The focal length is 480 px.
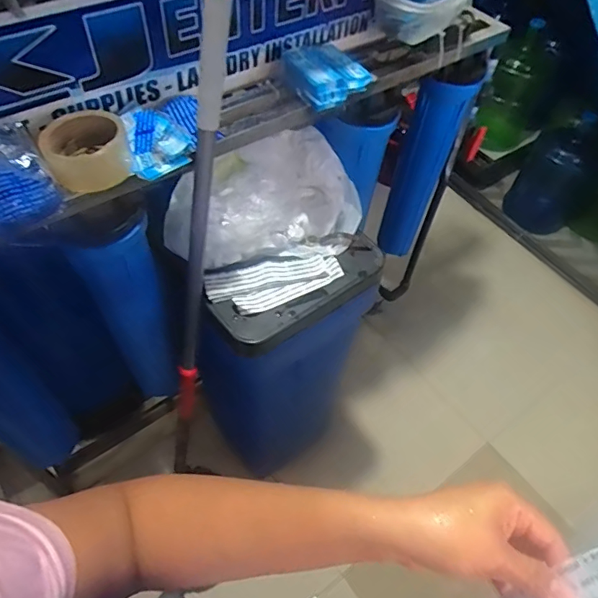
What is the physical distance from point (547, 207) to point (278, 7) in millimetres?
1606

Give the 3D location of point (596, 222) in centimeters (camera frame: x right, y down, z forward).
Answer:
(117.5, -30.3, 191.0)

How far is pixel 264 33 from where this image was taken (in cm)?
71.9

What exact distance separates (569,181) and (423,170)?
1082mm

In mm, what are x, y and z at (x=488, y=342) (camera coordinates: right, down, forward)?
(686, 158, 1754)

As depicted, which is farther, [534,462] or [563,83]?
[563,83]

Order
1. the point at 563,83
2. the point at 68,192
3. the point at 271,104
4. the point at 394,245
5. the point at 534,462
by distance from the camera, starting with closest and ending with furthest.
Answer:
1. the point at 68,192
2. the point at 271,104
3. the point at 394,245
4. the point at 534,462
5. the point at 563,83

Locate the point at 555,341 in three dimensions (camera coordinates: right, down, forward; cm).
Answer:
(90.8, 15.2, 170.8)

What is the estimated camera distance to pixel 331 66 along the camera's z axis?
73.0 cm

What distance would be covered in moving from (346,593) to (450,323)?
0.99 m

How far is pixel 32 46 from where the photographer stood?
0.54 meters

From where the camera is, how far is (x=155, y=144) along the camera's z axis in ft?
1.96

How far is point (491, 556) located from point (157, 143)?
1.810ft

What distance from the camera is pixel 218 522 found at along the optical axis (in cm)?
34.7

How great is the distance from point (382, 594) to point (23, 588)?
3.621 feet

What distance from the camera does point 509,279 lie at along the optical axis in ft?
6.11

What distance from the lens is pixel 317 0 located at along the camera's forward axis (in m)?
0.73

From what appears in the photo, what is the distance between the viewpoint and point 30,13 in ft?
1.68

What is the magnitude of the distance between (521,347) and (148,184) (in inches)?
59.48

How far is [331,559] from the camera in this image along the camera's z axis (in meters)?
0.34

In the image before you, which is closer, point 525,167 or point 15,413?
point 15,413

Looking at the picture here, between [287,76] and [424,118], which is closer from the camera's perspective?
[287,76]

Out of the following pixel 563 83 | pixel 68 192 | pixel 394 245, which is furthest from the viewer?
pixel 563 83
